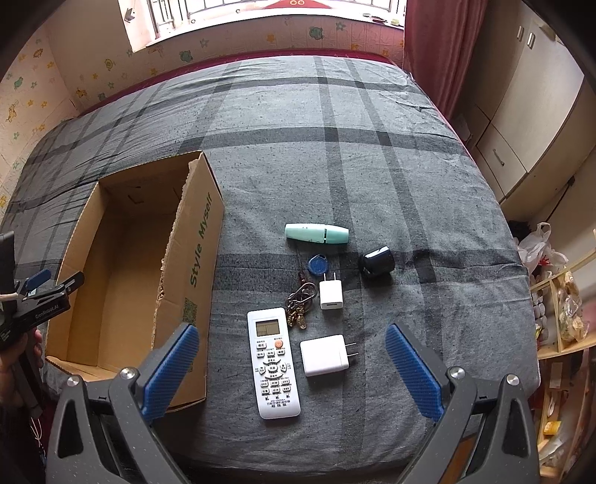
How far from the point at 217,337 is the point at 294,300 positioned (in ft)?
0.357

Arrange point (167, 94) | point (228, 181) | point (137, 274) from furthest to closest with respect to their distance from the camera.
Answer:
point (167, 94), point (228, 181), point (137, 274)

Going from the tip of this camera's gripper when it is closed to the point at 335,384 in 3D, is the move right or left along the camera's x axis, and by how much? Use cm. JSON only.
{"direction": "right", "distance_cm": 4.7}

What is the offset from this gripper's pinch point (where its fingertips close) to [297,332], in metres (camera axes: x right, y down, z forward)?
(0.004, 0.054, 0.142)

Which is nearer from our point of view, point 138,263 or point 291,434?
point 291,434

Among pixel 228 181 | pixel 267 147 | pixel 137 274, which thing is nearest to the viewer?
pixel 137 274

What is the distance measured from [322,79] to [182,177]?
0.542 meters

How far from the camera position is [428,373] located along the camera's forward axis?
0.234 ft

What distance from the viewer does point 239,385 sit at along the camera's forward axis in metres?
0.239

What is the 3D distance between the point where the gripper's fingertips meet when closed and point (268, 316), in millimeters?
148

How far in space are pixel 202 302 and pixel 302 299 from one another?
12.4 cm

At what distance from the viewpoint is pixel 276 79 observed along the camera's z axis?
540 mm

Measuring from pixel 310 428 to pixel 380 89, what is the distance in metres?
0.803

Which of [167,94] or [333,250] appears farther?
[167,94]

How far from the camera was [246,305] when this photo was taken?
28.3 cm

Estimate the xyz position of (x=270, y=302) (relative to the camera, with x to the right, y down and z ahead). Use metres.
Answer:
(-0.029, 0.055, 0.286)

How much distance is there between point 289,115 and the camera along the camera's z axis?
1.490ft

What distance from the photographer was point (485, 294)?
25.9cm

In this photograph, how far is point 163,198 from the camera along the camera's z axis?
32.1 cm

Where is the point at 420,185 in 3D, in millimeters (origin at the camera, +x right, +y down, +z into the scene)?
(230, -133, 356)

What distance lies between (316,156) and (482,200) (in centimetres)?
34.5

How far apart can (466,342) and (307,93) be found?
65.2 centimetres

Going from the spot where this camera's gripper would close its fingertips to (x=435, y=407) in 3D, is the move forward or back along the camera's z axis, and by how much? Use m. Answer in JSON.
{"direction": "back", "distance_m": 0.069}

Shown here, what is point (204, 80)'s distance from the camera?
56.2cm

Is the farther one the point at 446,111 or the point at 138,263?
the point at 446,111

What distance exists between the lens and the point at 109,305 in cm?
28.4

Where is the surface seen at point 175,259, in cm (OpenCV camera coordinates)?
(-11.5, 0.1, 20.1)
